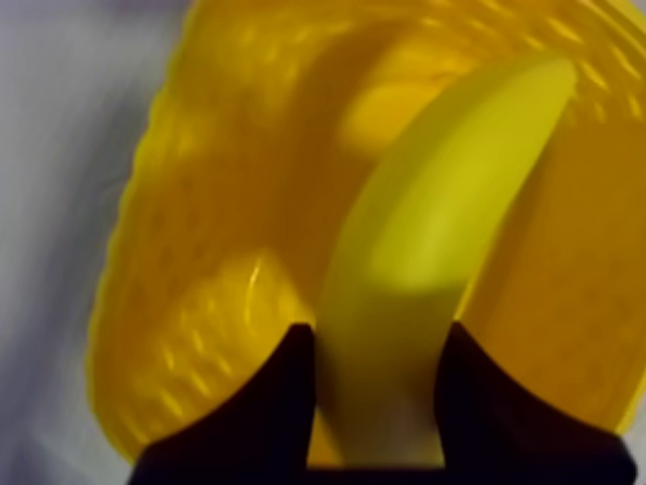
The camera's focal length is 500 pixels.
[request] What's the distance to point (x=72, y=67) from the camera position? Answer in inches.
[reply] Approx. 10.4 inches
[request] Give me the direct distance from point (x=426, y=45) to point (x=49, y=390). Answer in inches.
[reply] Approx. 12.1 inches
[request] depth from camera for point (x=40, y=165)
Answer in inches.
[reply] Approx. 10.7 inches
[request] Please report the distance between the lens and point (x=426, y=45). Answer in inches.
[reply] Approx. 9.3 inches
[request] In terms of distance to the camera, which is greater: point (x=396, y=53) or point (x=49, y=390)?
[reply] Point (x=49, y=390)
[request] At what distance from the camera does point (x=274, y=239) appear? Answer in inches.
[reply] Approx. 10.4 inches
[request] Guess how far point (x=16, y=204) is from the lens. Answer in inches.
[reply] Approx. 10.8 inches
